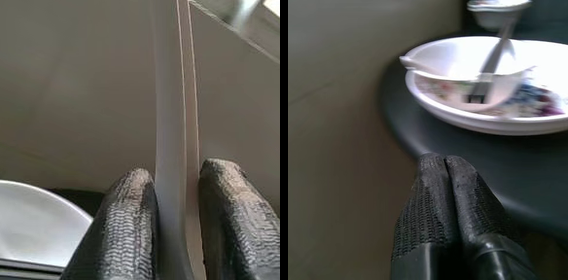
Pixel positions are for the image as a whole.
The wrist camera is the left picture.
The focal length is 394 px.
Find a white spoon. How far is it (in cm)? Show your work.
Pixel: (173, 68)
Edges: (155, 157), (200, 154)
Span in pixels = sqrt((200 - 155)^2 + (157 - 154)^2) = 45 px
True span ≈ 1.0 cm
Distance from the camera = focal length * true span / span in pixels = 394 * 1.0 / 45 = 8.8 cm
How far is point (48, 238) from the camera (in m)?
0.305
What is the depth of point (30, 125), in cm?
43.0
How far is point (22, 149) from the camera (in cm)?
44.1
